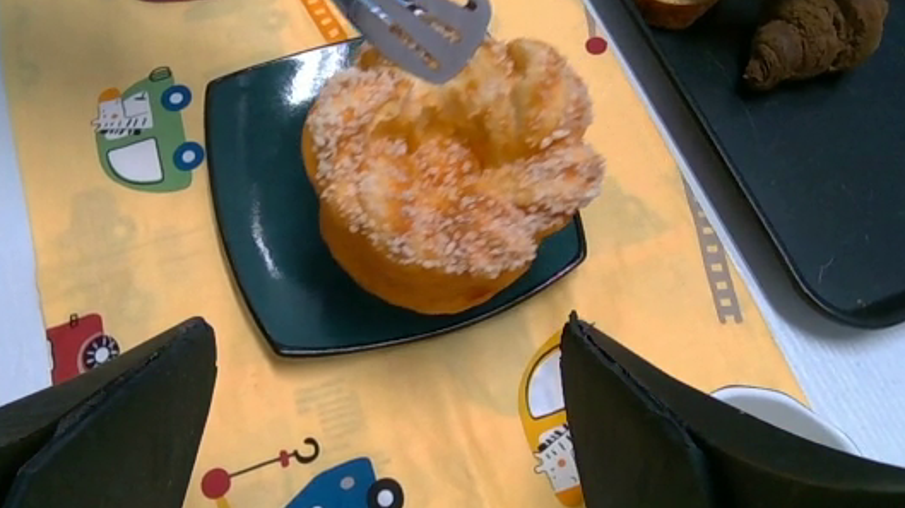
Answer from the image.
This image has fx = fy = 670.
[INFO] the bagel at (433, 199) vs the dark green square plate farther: dark green square plate
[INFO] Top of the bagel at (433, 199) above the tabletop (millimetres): 119
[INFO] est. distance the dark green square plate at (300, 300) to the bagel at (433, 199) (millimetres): 104
